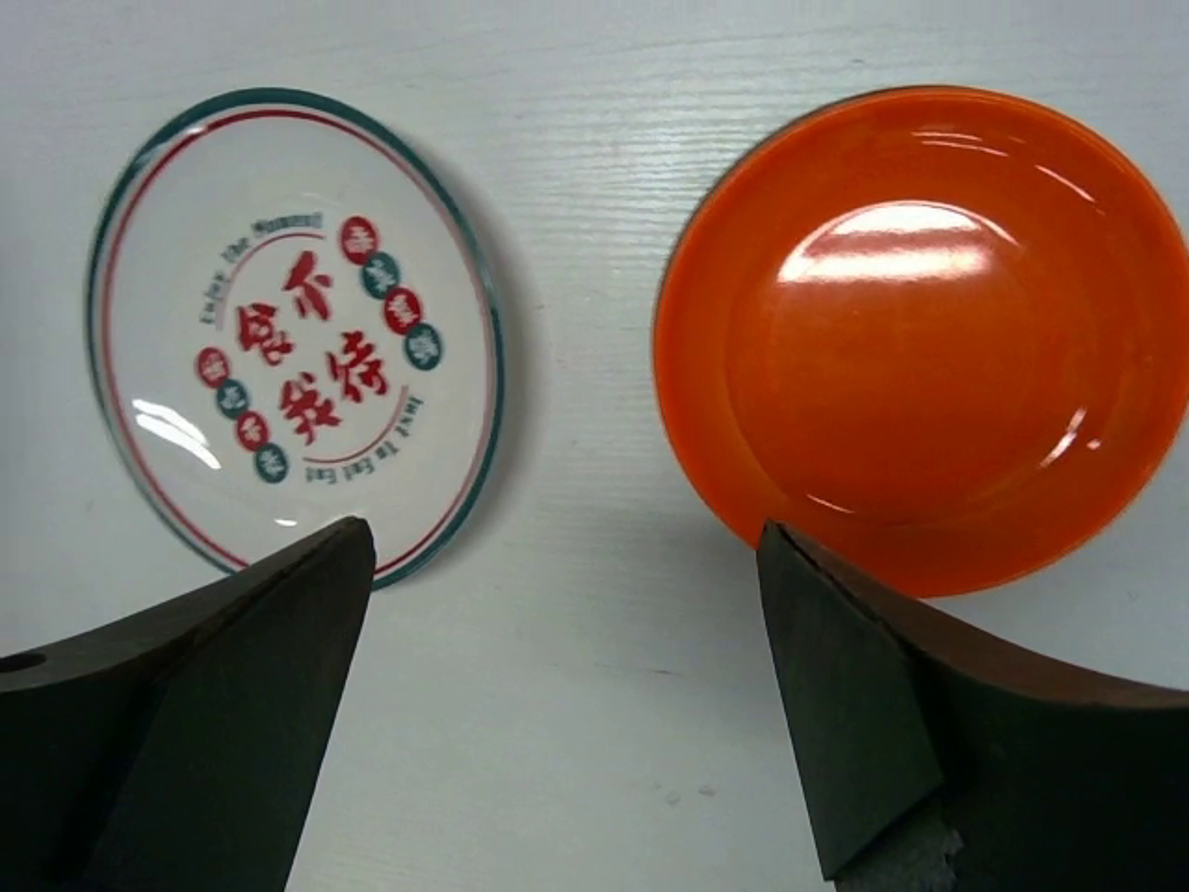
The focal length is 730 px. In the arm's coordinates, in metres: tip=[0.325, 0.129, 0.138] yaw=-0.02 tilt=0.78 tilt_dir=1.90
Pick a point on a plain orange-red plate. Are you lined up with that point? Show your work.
Plain orange-red plate: at (922, 329)
Going straight down, the gripper lands at: (673, 459)
Gap right in the picture ≈ 0.075 m
Gap up in the picture ≈ 0.045 m
Picture right, in the arm's axes = (cos(yaw), sin(yaw)) = (cos(-0.02), sin(-0.02)) = (1.000, -0.020)
Picture up, in the arm's axes = (-sin(yaw), cos(yaw)) = (0.020, 1.000)
Move = gap right × picture right + gap up × picture up = 0.075 × (1.000, -0.020) + 0.045 × (0.020, 1.000) = (0.076, 0.043) m
Target = tip + move = (0.325, 0.129) + (0.076, 0.043) = (0.401, 0.172) m
Distance to move = √(0.076² + 0.043²) = 0.087 m
Lined up (within 0.02 m)? 0.087 ≥ 0.02, so no
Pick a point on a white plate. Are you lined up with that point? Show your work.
White plate: at (294, 324)
Going straight down, the gripper lands at: (673, 459)
Gap right in the picture ≈ -0.163 m
Gap up in the picture ≈ 0.045 m
Picture right, in the arm's axes = (cos(yaw), sin(yaw)) = (cos(-0.02), sin(-0.02)) = (1.000, -0.020)
Picture up, in the arm's axes = (-sin(yaw), cos(yaw)) = (0.020, 1.000)
Move = gap right × picture right + gap up × picture up = -0.163 × (1.000, -0.020) + 0.045 × (0.020, 1.000) = (-0.162, 0.048) m
Target = tip + move = (0.325, 0.129) + (-0.162, 0.048) = (0.163, 0.177) m
Distance to move = √((-0.162)² + 0.048²) = 0.169 m
Lined up (within 0.02 m)? 0.169 ≥ 0.02, so no
